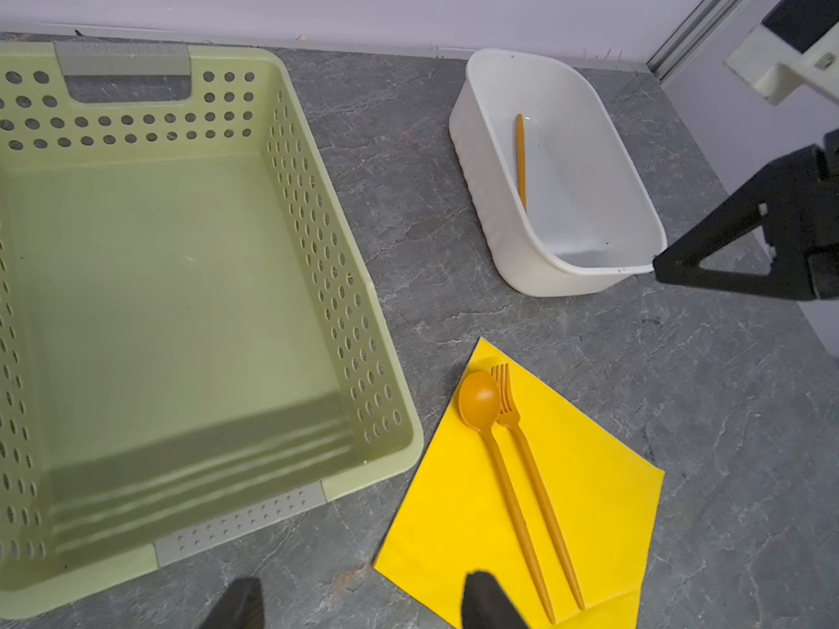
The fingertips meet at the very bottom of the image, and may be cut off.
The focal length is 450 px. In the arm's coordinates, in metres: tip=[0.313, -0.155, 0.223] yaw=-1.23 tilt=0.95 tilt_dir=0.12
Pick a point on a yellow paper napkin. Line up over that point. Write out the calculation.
Yellow paper napkin: pixel (450, 535)
Going straight down, the gripper lands at: (252, 594)
Gap right in the picture: about 0.138 m
Gap up in the picture: about 0.033 m
Picture right, in the arm's axes = (cos(yaw), sin(yaw)) = (cos(-1.23), sin(-1.23)) = (0.334, -0.942)
Picture up, in the arm's axes = (-sin(yaw), cos(yaw)) = (0.942, 0.334)
Move = gap right * picture right + gap up * picture up = 0.138 * (0.334, -0.942) + 0.033 * (0.942, 0.334) = (0.077, -0.119) m
Target = tip + move = (0.313, -0.155) + (0.077, -0.119) = (0.390, -0.274) m
Length of the move = sqrt(0.077^2 + (-0.119)^2) = 0.142 m
Lined up to begin with (within 0.02 m)? 0.142 >= 0.02, so no
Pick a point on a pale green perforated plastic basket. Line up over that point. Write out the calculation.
Pale green perforated plastic basket: pixel (182, 392)
Going straight down, the gripper lands at: (252, 594)
Gap right in the picture: about -0.057 m
Gap up in the picture: about 0.115 m
Picture right, in the arm's axes = (cos(yaw), sin(yaw)) = (cos(-1.23), sin(-1.23)) = (0.334, -0.942)
Picture up, in the arm's axes = (-sin(yaw), cos(yaw)) = (0.942, 0.334)
Move = gap right * picture right + gap up * picture up = -0.057 * (0.334, -0.942) + 0.115 * (0.942, 0.334) = (0.089, 0.092) m
Target = tip + move = (0.313, -0.155) + (0.089, 0.092) = (0.402, -0.063) m
Length of the move = sqrt(0.089^2 + 0.092^2) = 0.128 m
Lined up to begin with (within 0.02 m)? 0.128 >= 0.02, so no
